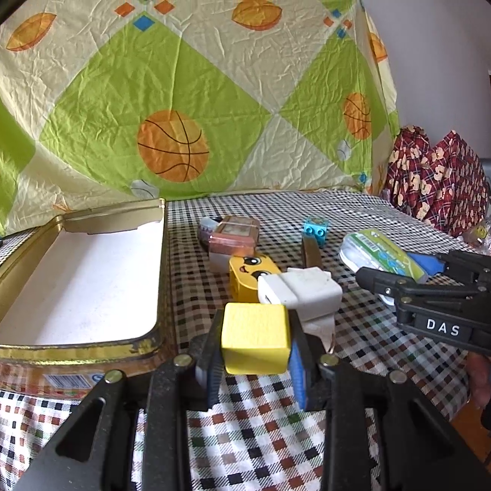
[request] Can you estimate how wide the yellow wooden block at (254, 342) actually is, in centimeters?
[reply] about 2.9 cm
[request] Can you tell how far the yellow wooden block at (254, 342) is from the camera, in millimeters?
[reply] about 91 mm
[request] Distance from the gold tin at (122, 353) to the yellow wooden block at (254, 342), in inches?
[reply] about 2.5 in
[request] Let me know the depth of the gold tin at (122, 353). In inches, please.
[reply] about 3.5 in
